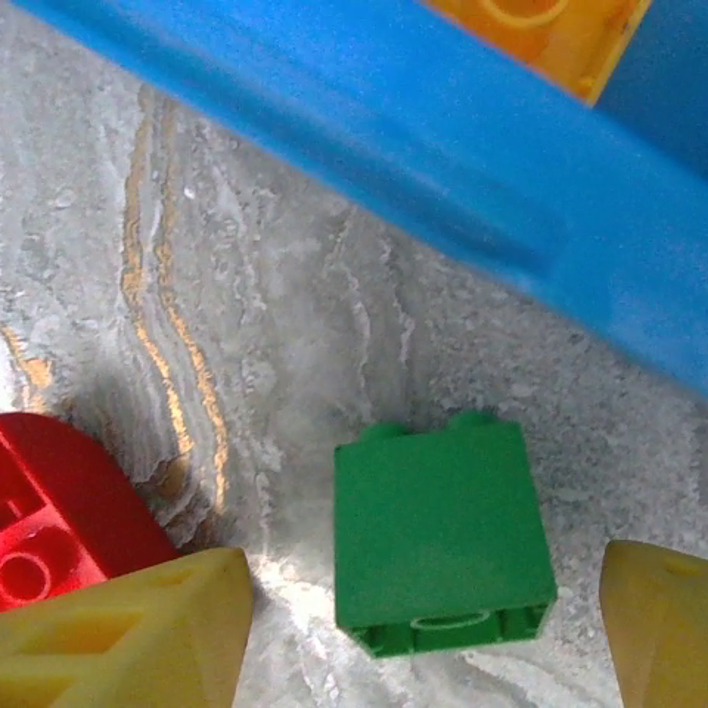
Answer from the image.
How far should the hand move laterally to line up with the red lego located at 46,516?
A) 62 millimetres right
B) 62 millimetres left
B
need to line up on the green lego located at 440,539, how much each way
2 millimetres right, 10 millimetres up
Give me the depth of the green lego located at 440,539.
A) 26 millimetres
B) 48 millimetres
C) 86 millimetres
C
